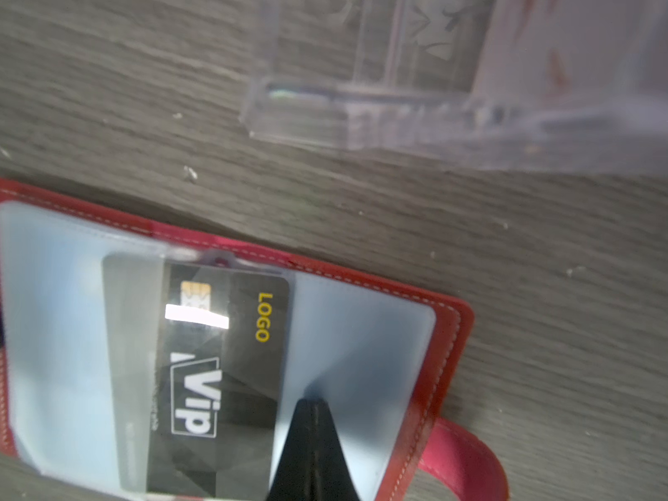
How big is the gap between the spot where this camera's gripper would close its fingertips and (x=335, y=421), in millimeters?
9

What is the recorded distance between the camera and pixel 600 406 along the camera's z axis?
98 millimetres

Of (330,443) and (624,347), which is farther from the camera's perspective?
(624,347)

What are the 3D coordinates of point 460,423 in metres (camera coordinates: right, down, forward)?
(0.044, 0.057, 0.101)

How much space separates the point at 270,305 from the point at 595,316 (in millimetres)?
99

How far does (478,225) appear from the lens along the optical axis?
0.09 metres

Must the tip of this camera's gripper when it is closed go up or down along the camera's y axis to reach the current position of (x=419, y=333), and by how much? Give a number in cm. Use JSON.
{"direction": "up", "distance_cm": 2.7}

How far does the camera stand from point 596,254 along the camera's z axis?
0.284ft

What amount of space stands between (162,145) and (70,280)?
0.169ft

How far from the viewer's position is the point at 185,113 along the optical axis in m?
0.08

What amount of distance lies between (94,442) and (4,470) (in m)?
0.07

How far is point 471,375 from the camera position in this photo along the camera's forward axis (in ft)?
0.32

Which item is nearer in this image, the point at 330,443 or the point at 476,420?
the point at 330,443

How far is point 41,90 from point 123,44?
1.15 inches

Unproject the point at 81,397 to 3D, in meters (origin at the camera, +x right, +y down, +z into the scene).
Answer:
(-0.090, 0.049, 0.093)

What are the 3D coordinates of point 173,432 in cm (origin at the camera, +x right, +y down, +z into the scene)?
(-5.5, 5.9, 9.3)

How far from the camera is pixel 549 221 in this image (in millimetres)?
85

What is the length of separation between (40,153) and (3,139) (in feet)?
0.04

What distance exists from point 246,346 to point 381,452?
0.06m

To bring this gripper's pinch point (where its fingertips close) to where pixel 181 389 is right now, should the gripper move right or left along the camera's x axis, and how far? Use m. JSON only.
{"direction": "left", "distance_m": 0.043}

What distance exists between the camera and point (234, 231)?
8.6cm

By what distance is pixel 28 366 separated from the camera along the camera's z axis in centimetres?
9.2

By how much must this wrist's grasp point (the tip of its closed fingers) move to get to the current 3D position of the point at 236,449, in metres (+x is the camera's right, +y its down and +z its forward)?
(-0.026, 0.013, 0.000)

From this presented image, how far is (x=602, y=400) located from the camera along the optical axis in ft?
0.32
